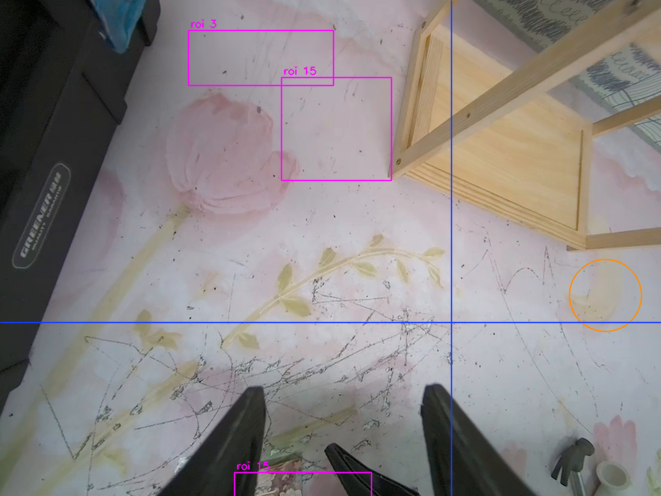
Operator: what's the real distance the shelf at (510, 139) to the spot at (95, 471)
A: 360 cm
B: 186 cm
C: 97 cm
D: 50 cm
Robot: D
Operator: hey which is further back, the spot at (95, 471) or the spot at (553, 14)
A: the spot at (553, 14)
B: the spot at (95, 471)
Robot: A
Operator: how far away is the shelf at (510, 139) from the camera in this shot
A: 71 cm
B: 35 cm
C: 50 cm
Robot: B
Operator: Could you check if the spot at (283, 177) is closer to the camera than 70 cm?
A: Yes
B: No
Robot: A
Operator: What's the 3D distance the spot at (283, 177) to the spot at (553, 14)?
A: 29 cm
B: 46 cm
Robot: B
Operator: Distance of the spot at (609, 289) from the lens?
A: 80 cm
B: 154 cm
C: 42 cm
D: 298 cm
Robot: C
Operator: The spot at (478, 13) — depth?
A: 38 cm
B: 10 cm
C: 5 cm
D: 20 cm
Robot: A
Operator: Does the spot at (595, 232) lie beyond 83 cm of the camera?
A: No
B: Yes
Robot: A
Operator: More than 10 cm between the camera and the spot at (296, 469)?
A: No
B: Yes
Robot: B
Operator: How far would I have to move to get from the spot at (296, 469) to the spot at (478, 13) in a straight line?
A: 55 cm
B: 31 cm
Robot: A
